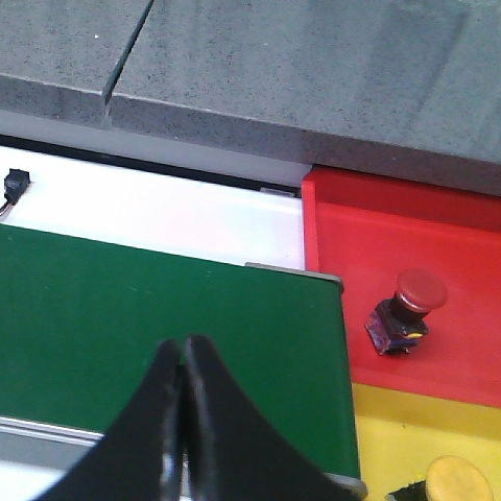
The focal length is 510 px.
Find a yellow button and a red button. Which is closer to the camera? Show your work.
Yellow button: at (455, 479), depth ≈ 29.8 cm
Red button: at (423, 291), depth ≈ 39.6 cm
Compare the depths: 29.8 < 39.6
Closer to the camera: yellow button
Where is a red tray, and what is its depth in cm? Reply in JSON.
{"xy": [372, 227], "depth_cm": 55.4}
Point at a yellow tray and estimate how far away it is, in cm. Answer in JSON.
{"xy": [406, 430], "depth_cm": 39.7}
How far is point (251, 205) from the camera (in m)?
0.557
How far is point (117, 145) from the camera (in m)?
0.563
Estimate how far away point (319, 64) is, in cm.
59.5
